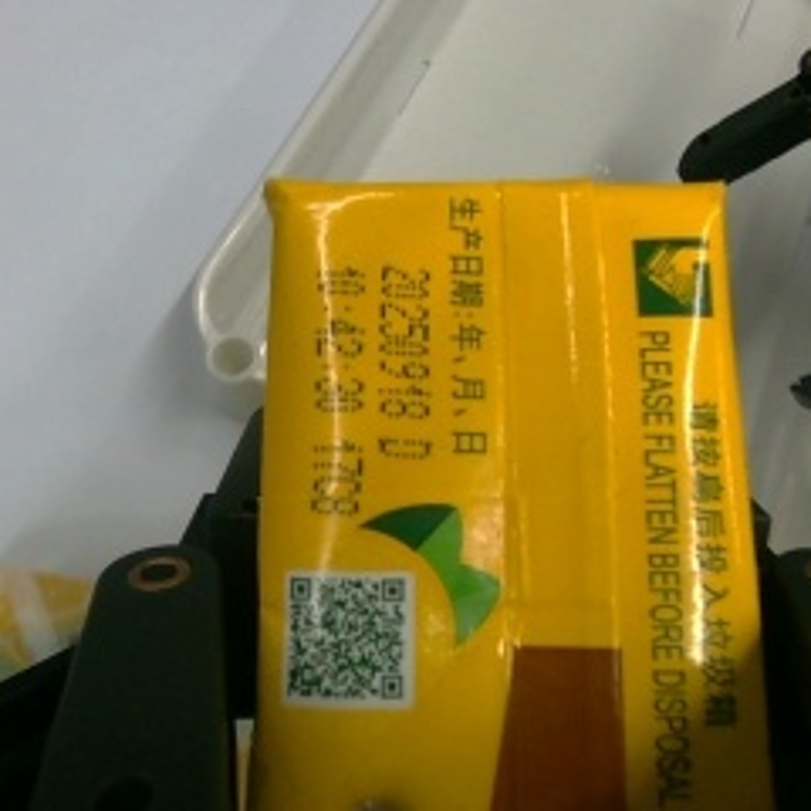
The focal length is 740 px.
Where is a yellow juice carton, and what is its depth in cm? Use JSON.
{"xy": [511, 633], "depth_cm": 6.9}
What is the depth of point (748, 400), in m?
0.27
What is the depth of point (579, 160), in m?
0.31
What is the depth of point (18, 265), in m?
0.27
